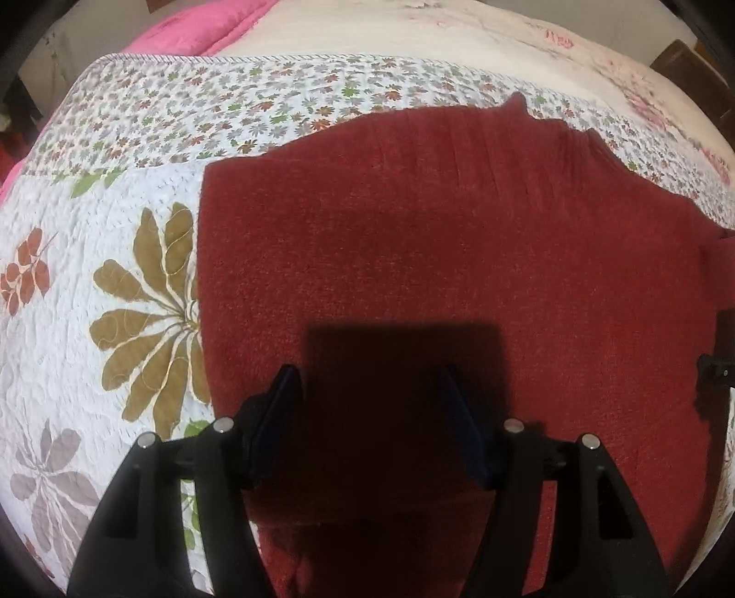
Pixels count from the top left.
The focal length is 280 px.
So is the red sweater at x=459, y=257 further from the camera than 60mm, would you say?
yes
How far does the camera sit from the spot at pixel x=233, y=166?
In camera coordinates, the spot at pixel x=233, y=166 has a depth of 123mm.
Which is nearest the camera out of the spot at pixel x=223, y=289 and the spot at pixel x=537, y=215?
Of the spot at pixel x=223, y=289 and the spot at pixel x=537, y=215, the camera is closer to the spot at pixel x=223, y=289.
What distance separates the spot at pixel x=383, y=200 from the camera?
From the viewpoint of this photo, the spot at pixel x=383, y=200 is 128mm away.
what is distance of the spot at pixel x=222, y=392 to the camera
The scene depth at the spot at pixel x=222, y=392 is 104mm.
Please determine how far apart the spot at pixel x=383, y=200 and the red sweater at x=459, y=257 are.
Measured in 3D, the distance from the spot at pixel x=383, y=200 to the red sweater at x=459, y=257 is 45mm.
